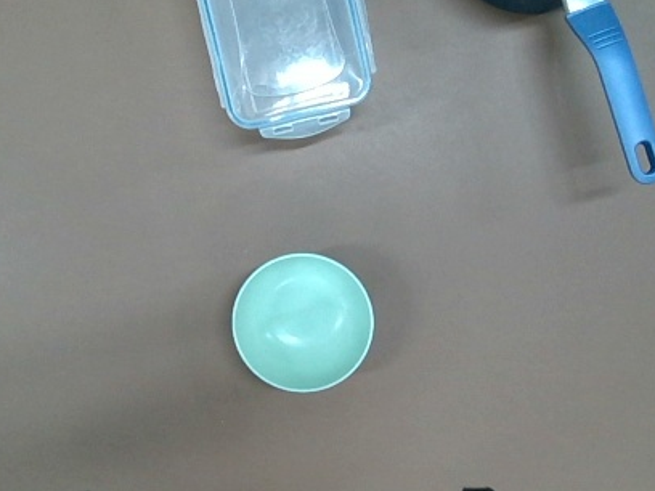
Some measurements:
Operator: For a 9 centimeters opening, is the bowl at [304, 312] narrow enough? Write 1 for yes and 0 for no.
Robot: 0
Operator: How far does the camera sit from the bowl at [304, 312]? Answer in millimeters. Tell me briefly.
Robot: The bowl at [304, 312] sits 631 millimeters from the camera.
